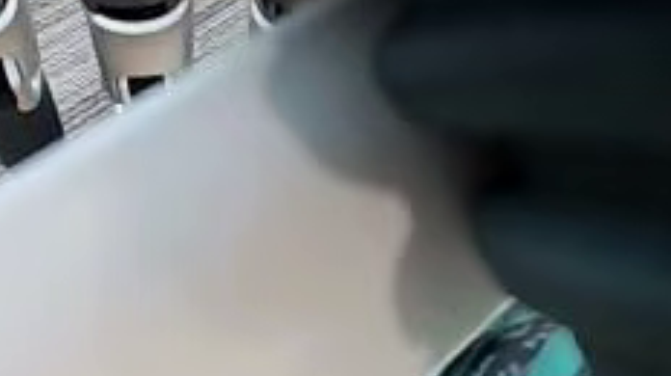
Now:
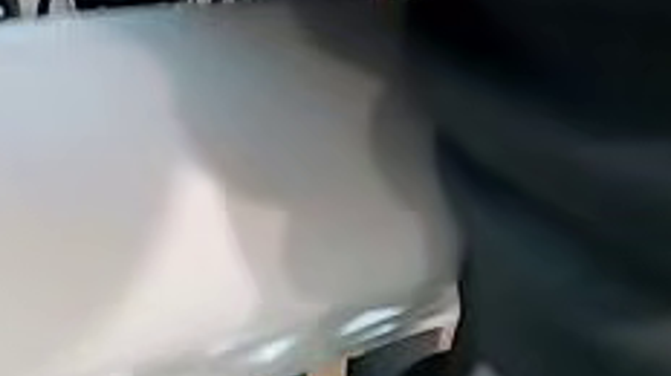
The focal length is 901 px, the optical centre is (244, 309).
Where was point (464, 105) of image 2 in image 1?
on the gripper
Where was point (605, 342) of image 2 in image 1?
on the gripper
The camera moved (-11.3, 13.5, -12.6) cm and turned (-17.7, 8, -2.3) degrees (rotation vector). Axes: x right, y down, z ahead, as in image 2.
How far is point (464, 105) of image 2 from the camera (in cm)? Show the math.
In image 1: it moves with the camera, so can't triangulate
Estimated depth ~ 6.8 cm
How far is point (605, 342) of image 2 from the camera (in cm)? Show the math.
In image 1: it moves with the camera, so can't triangulate
Estimated depth ~ 7.6 cm
